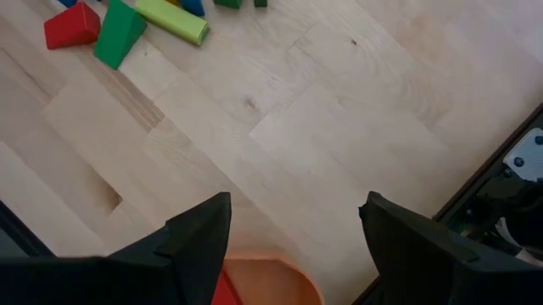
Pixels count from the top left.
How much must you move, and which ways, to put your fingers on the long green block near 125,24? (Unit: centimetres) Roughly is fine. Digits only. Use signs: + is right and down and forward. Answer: (-16, -8, +21)
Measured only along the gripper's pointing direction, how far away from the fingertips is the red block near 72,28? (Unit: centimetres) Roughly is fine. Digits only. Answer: 21
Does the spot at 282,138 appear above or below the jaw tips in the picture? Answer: above
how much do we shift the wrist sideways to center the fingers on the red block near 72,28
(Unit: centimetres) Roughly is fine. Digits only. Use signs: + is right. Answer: -22
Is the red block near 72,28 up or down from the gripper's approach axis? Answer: up
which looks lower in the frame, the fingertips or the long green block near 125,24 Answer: the fingertips
